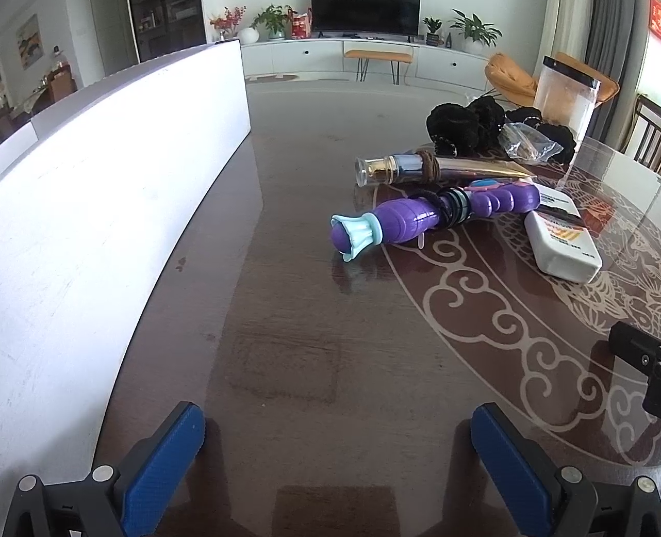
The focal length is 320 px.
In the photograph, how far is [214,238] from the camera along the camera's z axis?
7.00 inches

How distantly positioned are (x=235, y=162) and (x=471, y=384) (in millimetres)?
231

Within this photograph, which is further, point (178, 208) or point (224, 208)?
point (224, 208)

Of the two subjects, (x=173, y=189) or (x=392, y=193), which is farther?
(x=392, y=193)

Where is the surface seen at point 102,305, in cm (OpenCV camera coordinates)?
(-9.6, 1.2, 10.9)

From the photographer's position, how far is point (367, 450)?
0.320 feet

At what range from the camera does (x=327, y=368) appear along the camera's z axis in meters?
0.12

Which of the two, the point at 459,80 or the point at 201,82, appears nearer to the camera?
the point at 201,82

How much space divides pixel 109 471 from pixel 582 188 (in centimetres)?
39.1

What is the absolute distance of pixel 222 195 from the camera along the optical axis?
0.21 meters

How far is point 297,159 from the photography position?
24.2 cm

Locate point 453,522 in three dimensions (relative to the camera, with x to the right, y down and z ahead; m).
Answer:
(0.043, 0.085, 0.077)

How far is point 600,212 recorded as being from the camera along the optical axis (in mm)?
215

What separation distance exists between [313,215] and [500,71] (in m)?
2.07

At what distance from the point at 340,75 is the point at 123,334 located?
2763 mm

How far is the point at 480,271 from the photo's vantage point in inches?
6.19

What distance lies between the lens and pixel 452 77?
84.21 inches

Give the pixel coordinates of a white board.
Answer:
(61, 226)
